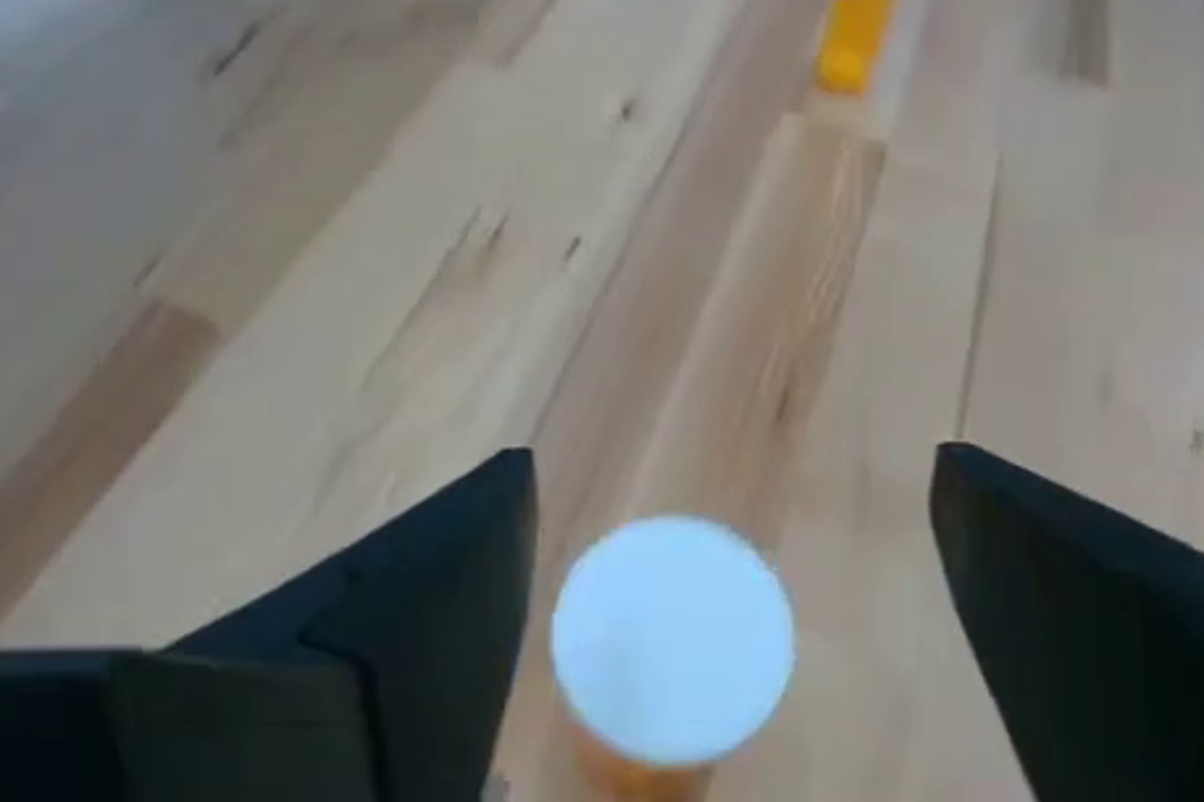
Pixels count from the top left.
the white cap at pixel (x=674, y=613) width, estimated: 4.4 cm
the white cap at pixel (x=674, y=613) camera depth: 15.8 cm
